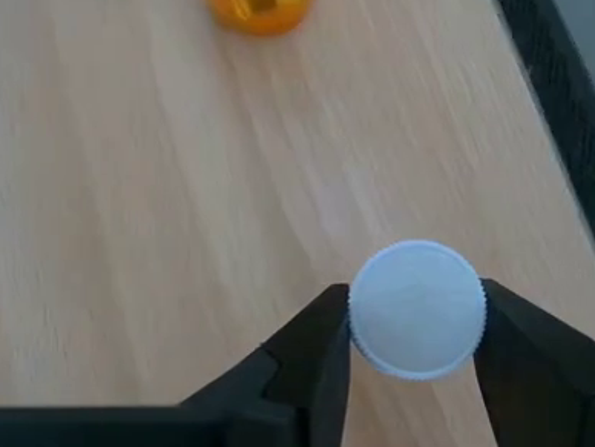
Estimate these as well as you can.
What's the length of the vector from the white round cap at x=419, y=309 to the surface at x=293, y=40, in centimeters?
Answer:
About 11.5 centimeters apart.
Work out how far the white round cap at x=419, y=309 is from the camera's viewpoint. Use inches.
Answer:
I'd estimate 3.6 inches.
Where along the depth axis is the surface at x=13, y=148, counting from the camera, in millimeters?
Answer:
Roughly 170 millimeters from the viewpoint.
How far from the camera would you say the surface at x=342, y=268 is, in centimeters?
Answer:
The camera is 15.8 centimeters from the surface at x=342, y=268.
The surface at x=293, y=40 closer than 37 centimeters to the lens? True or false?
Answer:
true
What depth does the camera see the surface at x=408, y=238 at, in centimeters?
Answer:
I'd say 15.9 centimeters.
